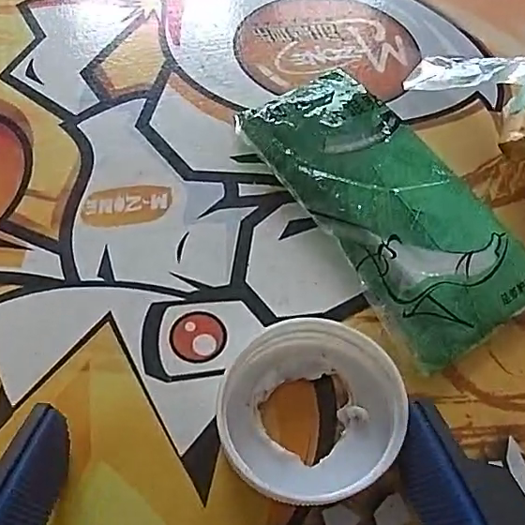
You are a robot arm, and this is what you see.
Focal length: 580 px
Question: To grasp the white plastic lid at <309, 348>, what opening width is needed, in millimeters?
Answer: 40

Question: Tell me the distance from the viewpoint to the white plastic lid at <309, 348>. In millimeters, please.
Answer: 124

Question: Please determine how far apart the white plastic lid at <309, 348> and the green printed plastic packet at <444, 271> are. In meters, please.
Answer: 0.039

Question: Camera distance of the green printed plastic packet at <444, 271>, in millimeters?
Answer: 133

